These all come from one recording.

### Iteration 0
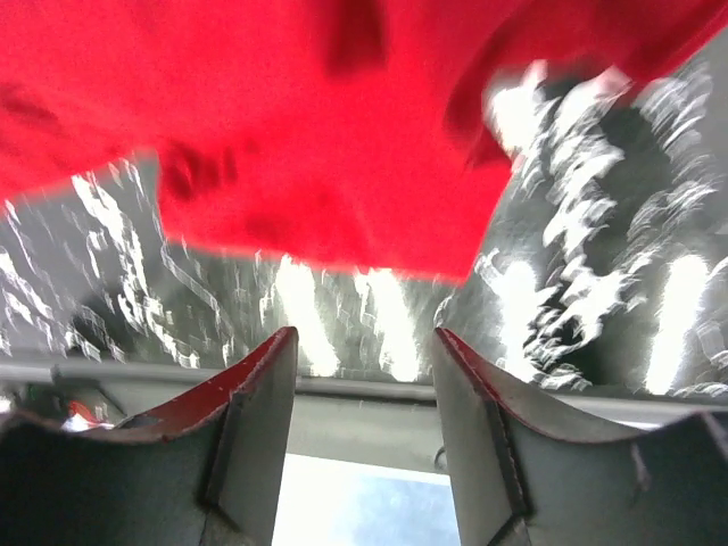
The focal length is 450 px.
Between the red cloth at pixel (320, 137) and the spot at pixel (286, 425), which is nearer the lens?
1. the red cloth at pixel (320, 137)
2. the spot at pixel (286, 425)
2. the spot at pixel (286, 425)


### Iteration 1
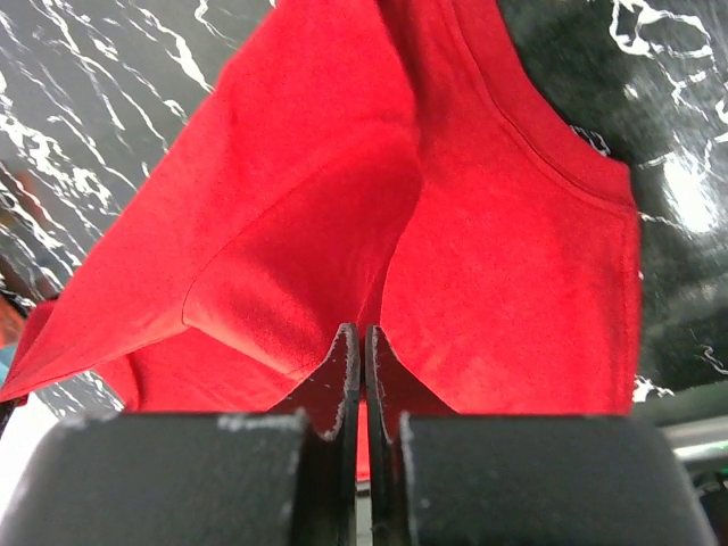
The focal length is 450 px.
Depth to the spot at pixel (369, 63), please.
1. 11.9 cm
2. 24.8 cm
2. 24.8 cm

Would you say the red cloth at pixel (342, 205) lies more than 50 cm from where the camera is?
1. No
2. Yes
1. No

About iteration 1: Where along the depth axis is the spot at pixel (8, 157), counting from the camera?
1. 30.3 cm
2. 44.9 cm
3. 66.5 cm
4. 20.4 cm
2. 44.9 cm


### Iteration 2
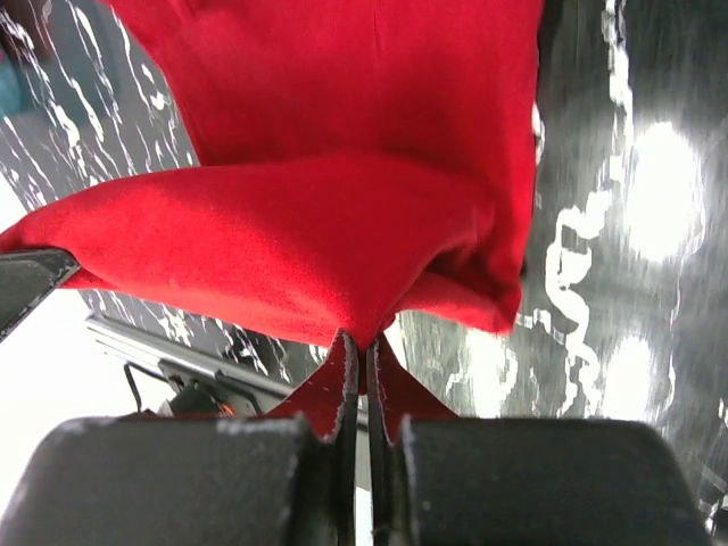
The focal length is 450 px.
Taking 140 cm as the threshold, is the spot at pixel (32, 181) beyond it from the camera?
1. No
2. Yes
1. No

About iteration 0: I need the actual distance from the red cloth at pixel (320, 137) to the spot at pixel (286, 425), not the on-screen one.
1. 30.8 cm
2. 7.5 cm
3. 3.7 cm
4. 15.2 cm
4. 15.2 cm

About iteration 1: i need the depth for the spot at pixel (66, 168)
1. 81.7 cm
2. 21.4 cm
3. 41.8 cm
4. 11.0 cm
3. 41.8 cm

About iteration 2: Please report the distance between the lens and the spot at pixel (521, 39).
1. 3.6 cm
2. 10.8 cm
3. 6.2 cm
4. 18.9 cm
4. 18.9 cm

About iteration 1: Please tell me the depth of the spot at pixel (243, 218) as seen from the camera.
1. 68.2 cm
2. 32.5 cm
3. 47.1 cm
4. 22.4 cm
2. 32.5 cm

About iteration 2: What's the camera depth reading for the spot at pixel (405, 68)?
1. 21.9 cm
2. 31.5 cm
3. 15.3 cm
1. 21.9 cm

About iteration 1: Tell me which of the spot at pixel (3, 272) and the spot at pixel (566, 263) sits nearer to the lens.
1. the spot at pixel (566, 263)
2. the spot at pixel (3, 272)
1. the spot at pixel (566, 263)

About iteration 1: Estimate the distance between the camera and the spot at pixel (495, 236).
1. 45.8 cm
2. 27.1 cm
2. 27.1 cm

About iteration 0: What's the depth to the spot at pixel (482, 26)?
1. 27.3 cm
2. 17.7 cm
2. 17.7 cm

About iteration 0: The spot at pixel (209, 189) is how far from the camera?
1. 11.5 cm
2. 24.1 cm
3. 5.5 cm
2. 24.1 cm

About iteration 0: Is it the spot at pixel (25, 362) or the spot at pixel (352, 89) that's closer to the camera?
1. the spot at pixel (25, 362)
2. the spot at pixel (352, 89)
2. the spot at pixel (352, 89)

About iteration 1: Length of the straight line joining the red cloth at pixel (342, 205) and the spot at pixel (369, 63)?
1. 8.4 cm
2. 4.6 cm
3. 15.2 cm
1. 8.4 cm

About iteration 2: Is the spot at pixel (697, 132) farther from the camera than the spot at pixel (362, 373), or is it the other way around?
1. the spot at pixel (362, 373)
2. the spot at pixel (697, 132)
2. the spot at pixel (697, 132)

